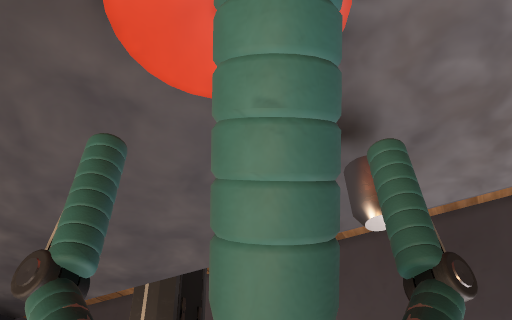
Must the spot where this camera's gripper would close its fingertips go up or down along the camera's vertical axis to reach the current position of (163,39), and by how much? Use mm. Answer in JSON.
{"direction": "up", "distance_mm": 23}

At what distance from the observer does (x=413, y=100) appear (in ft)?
0.73

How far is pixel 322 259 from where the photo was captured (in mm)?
40

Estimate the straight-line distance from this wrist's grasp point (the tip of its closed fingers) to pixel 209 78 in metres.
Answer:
0.05

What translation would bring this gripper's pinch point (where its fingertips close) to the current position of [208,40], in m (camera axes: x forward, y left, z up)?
(0.034, 0.017, 0.023)

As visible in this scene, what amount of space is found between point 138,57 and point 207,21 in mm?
34

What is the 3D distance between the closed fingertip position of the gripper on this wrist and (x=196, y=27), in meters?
0.04

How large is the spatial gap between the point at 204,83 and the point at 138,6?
4.1 centimetres

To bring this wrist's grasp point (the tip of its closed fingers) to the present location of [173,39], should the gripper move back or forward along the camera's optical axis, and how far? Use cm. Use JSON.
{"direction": "forward", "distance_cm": 3.3}

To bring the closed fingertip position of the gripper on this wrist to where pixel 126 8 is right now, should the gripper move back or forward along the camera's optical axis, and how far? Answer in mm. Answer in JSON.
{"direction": "forward", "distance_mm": 23}

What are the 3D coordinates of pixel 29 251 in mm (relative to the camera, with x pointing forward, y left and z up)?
(331, 178, -72)

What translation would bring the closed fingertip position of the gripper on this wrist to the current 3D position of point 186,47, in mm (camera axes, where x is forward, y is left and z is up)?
(36, 26, 21)

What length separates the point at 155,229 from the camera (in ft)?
1.02

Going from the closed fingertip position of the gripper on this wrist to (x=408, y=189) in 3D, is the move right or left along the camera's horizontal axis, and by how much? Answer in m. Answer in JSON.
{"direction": "right", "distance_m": 0.049}

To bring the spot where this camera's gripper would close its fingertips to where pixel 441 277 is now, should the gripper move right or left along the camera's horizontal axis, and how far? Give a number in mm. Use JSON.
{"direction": "right", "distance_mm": 52}

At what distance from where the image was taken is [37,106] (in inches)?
8.47

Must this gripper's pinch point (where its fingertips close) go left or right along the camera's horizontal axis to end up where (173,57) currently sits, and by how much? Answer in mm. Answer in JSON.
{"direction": "left", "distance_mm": 32}

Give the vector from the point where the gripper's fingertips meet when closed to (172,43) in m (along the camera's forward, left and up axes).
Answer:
(0.035, 0.031, 0.022)

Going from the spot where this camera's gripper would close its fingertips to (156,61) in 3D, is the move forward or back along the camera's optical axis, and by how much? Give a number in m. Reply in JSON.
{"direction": "forward", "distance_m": 0.041}
